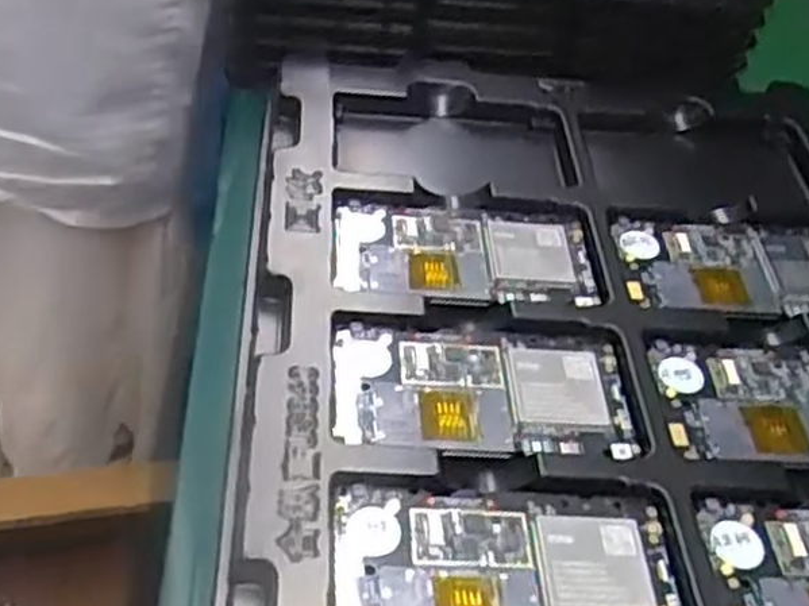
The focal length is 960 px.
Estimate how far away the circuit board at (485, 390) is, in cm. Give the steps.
Endpoints: (332, 381), (628, 402)
Actual size ≈ 12.7 cm
Size in pixels = √((628 - 332)² + (402 - 381)²) = 297 px
Depth = focal length × actual size / size in pixels = 960 × 12.7 / 297 = 41.1 cm
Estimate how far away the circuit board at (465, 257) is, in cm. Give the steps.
Endpoints: (333, 244), (591, 264)
Actual size ≈ 12.8 cm
Size in pixels = √((591 - 333)² + (264 - 244)²) = 259 px
Depth = focal length × actual size / size in pixels = 960 × 12.8 / 259 = 47.4 cm
